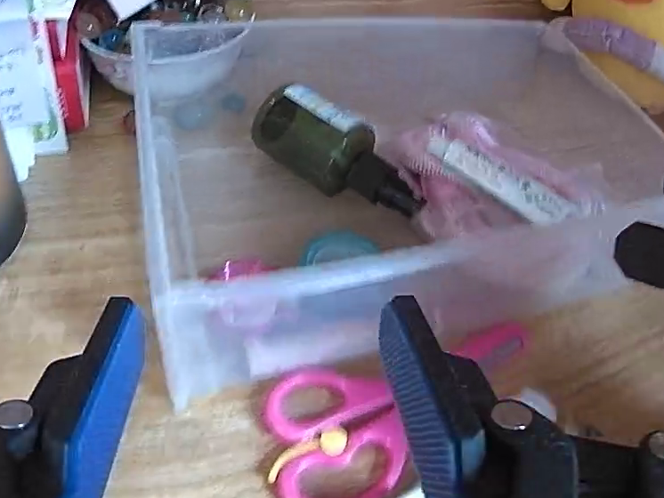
If the gripper fingers can only open to 5.1 cm, is the dark green bottle narrow enough to fit between them? (Y/N) Y
In the wrist camera image, does the white tube need to be moved right or left to be at the dark green bottle? left
